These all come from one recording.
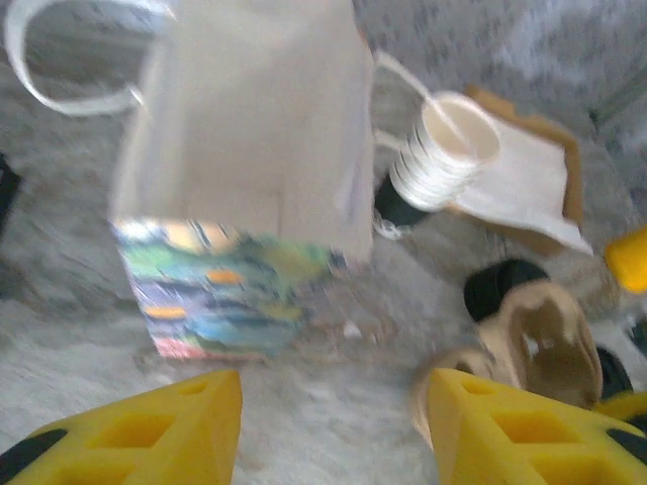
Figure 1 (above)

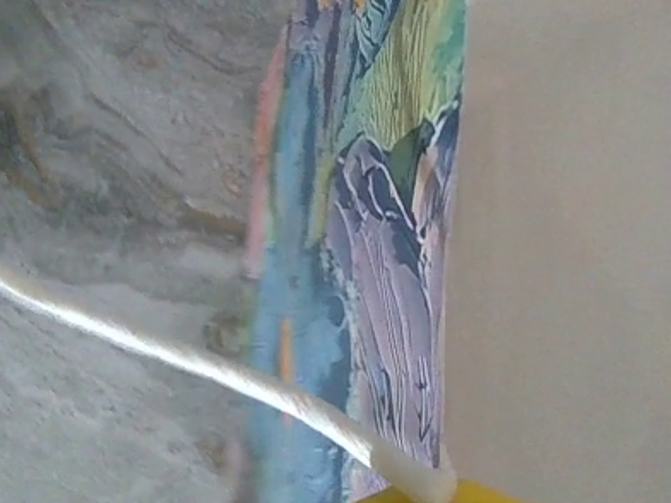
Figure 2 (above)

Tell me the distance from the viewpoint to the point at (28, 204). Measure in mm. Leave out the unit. 346
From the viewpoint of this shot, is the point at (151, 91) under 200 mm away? no
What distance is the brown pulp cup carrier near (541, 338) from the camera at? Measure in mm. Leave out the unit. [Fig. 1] 344
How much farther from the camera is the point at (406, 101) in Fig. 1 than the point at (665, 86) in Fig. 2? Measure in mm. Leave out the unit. 267
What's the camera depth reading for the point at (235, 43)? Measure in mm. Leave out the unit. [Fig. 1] 307
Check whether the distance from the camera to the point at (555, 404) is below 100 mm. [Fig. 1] yes
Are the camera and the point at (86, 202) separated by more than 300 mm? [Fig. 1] yes
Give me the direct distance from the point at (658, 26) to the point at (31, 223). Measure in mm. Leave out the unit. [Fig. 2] 368
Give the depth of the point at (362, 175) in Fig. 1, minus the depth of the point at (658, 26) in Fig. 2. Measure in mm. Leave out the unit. -180
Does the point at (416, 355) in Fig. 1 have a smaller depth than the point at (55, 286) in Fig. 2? no
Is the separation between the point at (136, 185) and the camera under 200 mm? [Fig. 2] no
